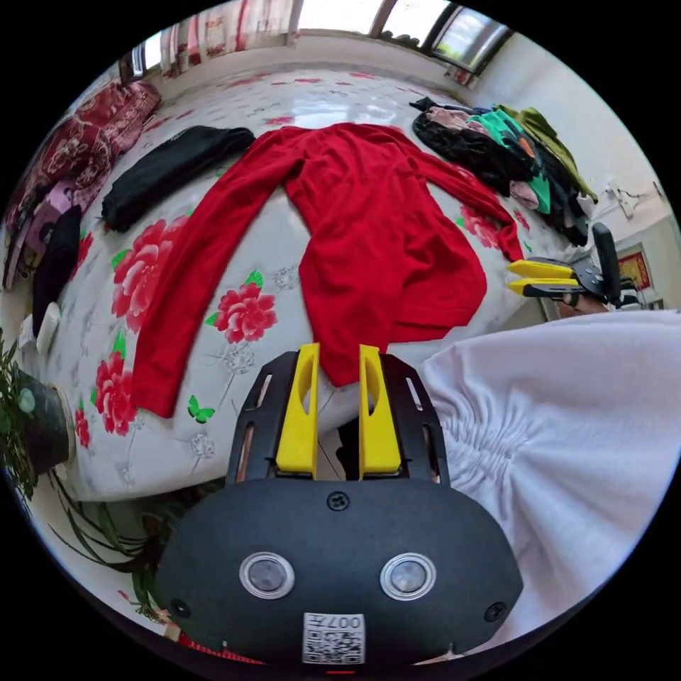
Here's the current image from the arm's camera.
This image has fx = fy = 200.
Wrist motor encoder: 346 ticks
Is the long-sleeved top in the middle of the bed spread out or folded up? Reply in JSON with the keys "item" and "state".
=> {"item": "long-sleeved top", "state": "spread out"}
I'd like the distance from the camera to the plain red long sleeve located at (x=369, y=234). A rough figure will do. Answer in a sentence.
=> From the viewpoint of this photo, the plain red long sleeve located at (x=369, y=234) is 10 inches away.
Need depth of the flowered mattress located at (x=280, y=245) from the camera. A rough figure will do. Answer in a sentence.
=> The flowered mattress located at (x=280, y=245) is at a depth of 10 inches.
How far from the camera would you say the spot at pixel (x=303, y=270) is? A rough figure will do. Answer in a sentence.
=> From where the picture was taken, the spot at pixel (x=303, y=270) is about 10 inches away.
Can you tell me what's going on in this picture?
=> A gripper with a black body faces a flower-patterned bed where a long-sleeved top is laid out, with other clothes piled nearby, a second gripper to the right and a plant to the left.
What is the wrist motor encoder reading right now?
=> The wrist motor encoder reads 346 ticks.
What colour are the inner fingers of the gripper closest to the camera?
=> The inner fingers of the gripper are yellow.
